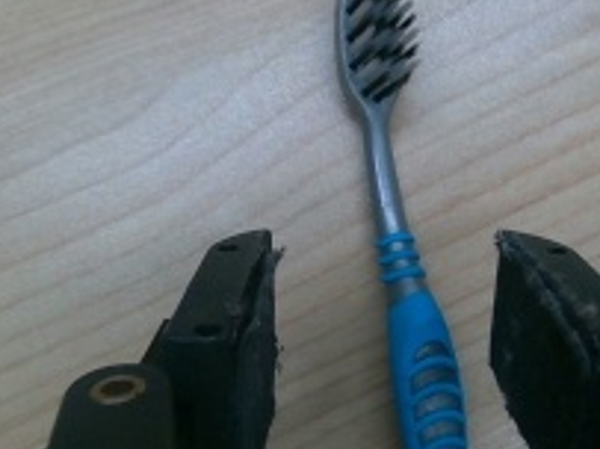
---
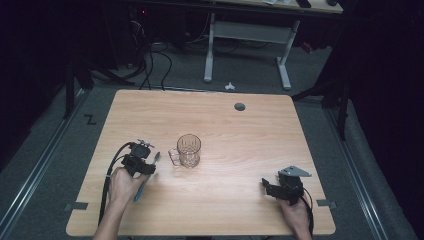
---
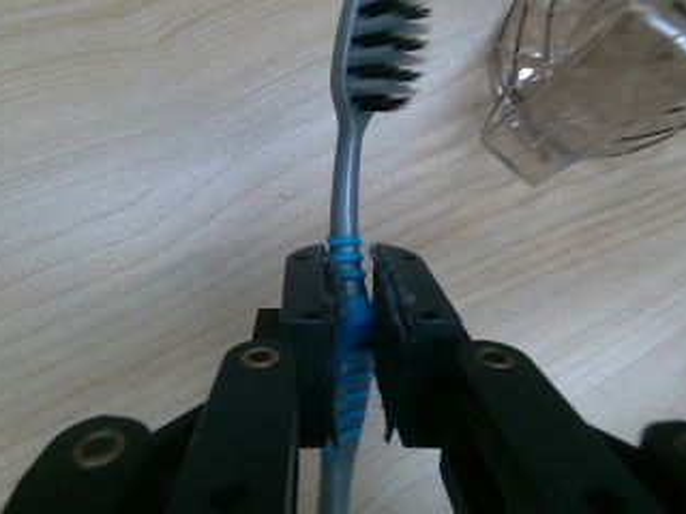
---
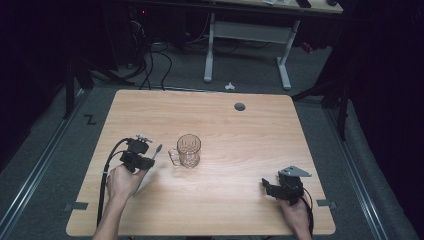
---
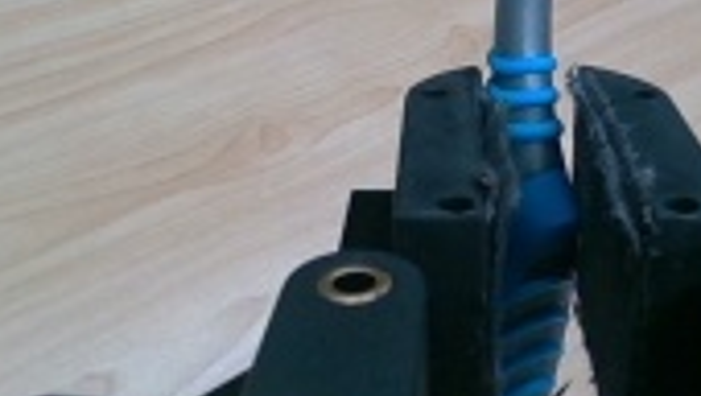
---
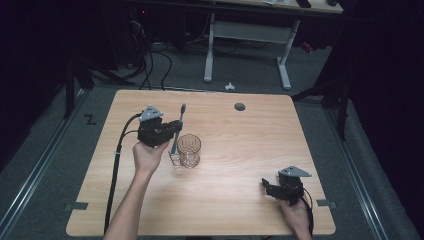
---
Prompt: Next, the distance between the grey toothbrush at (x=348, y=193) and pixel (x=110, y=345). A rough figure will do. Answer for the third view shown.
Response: Somewhere around 10 centimeters.

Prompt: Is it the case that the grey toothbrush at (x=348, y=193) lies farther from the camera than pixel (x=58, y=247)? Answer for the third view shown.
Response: No

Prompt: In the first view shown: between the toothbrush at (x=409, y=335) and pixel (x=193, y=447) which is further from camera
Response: The toothbrush at (x=409, y=335) is the more distant one.

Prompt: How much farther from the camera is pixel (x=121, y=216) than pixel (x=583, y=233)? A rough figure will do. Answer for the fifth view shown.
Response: Roughly 21 centimeters farther from the camera.

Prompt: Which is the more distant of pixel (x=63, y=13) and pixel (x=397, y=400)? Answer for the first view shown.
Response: Pixel (x=63, y=13) is farther.

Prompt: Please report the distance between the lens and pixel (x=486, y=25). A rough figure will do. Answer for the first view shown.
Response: It's roughly 14 centimeters from the lens.

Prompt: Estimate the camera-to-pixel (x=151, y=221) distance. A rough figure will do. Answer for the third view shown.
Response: 15 centimeters, roughly.

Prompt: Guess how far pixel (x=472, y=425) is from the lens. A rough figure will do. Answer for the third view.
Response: Maybe 7 centimeters.

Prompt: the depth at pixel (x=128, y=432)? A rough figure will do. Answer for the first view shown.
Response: Roughly 6 centimeters.

